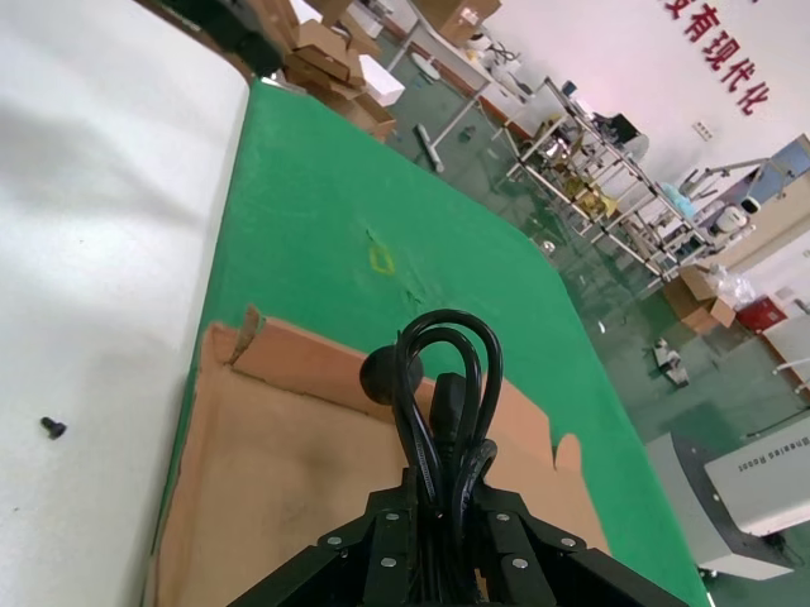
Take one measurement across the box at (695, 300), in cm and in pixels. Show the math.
Actual span ≈ 60.3 cm
Edge pixels: (677, 277), (716, 326)
Span in pixels = √((716 - 677)² + (326 - 277)²) = 63 px
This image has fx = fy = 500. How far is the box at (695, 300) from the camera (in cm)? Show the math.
Distance = focal length · actual span / span in pixels = 500 · 60.3 / 63 = 478.6 cm
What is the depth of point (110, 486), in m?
0.25
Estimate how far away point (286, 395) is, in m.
0.35
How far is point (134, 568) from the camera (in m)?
0.24
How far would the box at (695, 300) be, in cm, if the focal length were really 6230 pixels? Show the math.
Distance = focal length · actual span / span in pixels = 6230 · 60.3 / 63 = 5963.0 cm
